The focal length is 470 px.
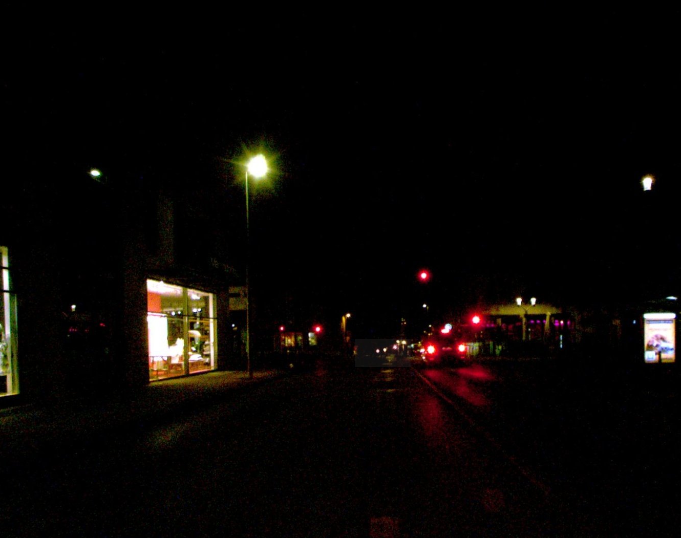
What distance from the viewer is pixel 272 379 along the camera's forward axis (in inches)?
725

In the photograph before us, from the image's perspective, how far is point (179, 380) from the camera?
17814 millimetres

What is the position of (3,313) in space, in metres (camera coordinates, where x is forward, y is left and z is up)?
(12.01, 7.98, -1.16)

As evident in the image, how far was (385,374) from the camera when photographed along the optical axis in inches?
811

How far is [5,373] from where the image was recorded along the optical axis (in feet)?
35.0

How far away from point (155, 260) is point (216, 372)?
6.60m

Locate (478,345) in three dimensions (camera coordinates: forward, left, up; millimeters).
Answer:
(39334, -12299, -6715)

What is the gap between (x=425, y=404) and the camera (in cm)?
1111

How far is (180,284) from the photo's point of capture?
18.7 metres

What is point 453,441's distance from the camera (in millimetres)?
6860

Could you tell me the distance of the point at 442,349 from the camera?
22903 millimetres

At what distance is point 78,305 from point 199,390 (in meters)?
4.48

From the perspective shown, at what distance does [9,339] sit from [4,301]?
856 millimetres

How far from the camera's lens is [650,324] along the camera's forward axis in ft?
54.2

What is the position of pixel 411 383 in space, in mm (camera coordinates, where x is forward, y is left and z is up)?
(16614, -2715, -4214)

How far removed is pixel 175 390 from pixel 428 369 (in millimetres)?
13029
